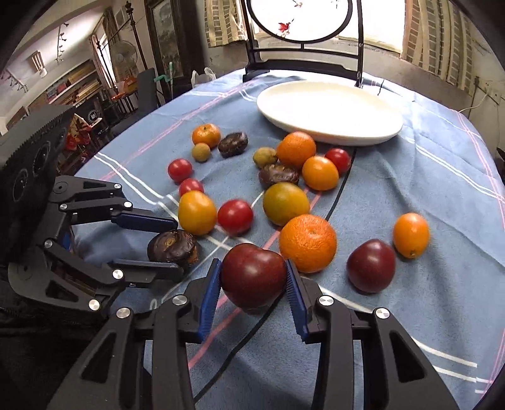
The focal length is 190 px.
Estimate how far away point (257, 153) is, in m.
0.213
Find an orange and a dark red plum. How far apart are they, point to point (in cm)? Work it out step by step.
Orange: pixel (308, 243), depth ≈ 12.6 cm
Dark red plum: pixel (252, 274), depth ≈ 10.2 cm
Gap in the image plane ≈ 3.9 cm
Depth gap = 12.6 - 10.2 = 2.4 cm
Straight-line distance = √(gap in the image plane² + depth gap²) = √(3.9² + 2.4²) = 4.6 cm
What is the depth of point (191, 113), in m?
0.377
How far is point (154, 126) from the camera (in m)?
0.370
